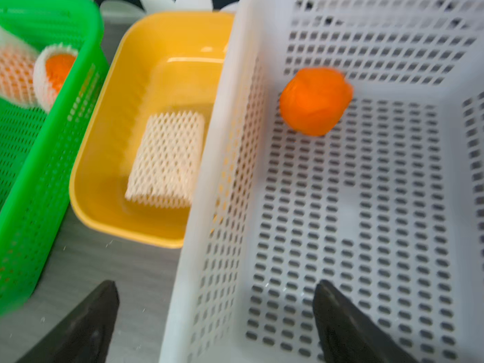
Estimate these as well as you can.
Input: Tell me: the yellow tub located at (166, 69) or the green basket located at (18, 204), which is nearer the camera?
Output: The green basket
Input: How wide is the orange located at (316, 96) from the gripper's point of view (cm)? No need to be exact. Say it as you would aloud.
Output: Six centimetres
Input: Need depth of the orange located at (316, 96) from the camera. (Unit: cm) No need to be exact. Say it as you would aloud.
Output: Twenty-two centimetres
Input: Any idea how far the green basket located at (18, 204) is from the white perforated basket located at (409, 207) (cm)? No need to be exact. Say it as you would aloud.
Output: Thirty-seven centimetres
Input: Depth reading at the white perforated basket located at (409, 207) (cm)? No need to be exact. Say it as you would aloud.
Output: Twenty-three centimetres
